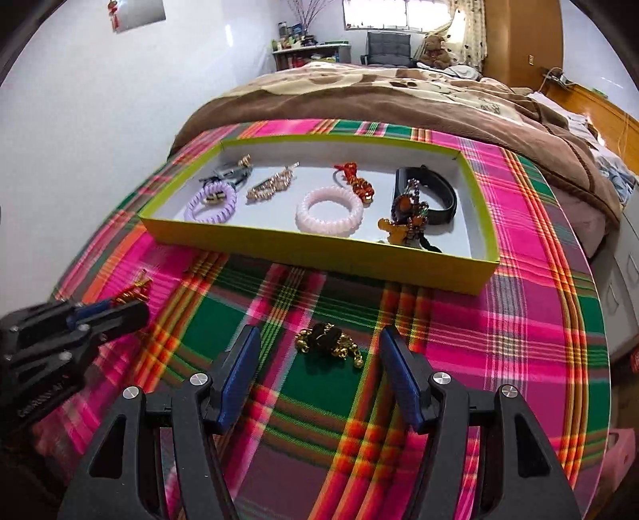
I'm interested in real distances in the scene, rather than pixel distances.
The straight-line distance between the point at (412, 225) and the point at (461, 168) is 11cm.
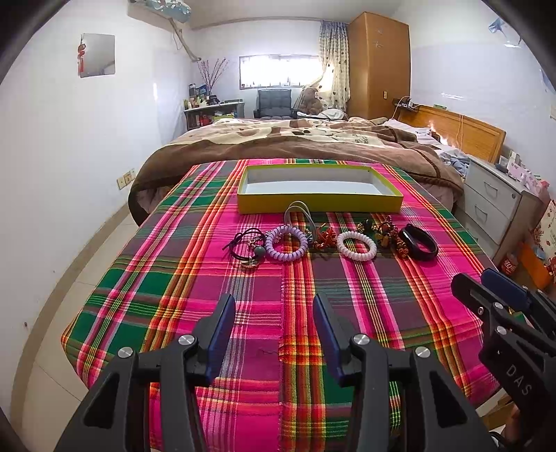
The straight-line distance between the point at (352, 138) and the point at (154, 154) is 111cm.
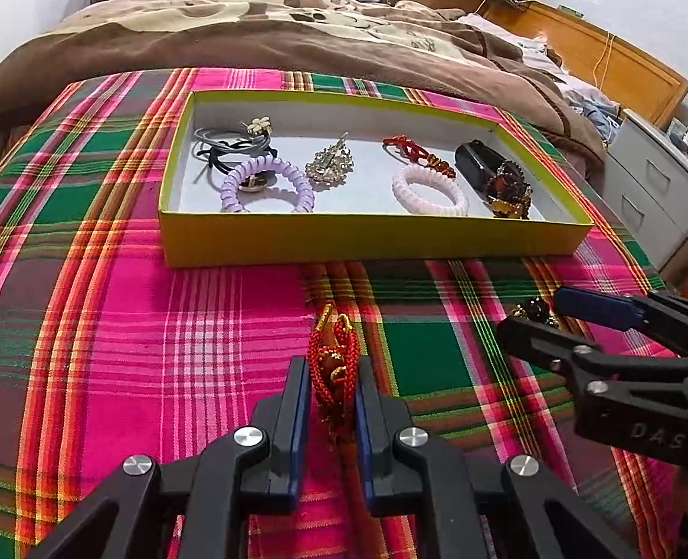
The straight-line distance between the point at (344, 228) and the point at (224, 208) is 7cm.
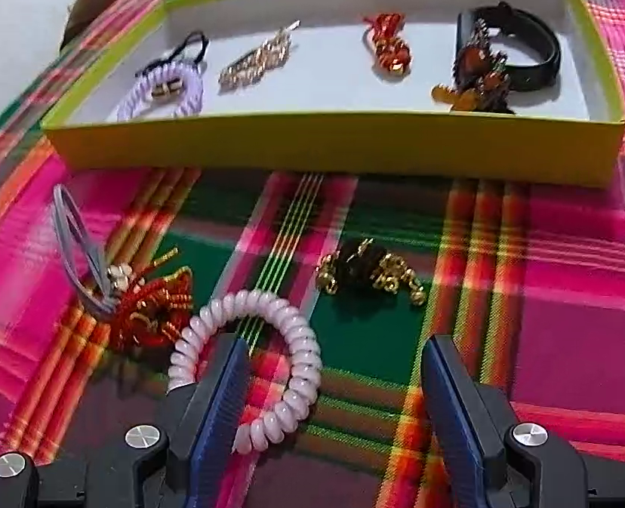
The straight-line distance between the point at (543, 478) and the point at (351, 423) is 7cm.
